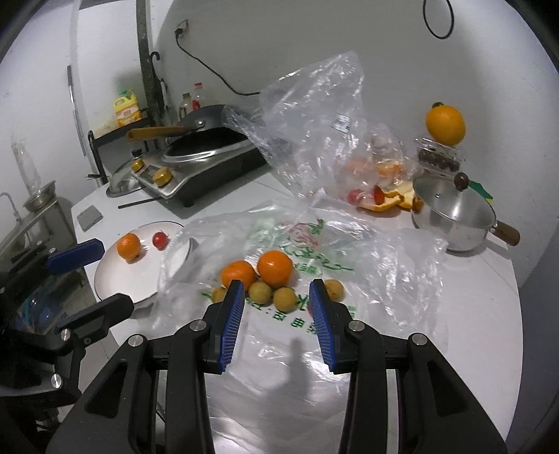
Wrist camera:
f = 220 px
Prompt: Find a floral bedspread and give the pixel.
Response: I can't tell, because I don't see any floral bedspread.

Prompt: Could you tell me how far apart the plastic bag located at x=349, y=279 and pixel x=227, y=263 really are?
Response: 15.6 cm

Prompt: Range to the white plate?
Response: 26.5 cm

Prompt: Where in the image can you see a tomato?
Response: x=160, y=239

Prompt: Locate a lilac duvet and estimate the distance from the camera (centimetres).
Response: The camera can't see the lilac duvet from here.

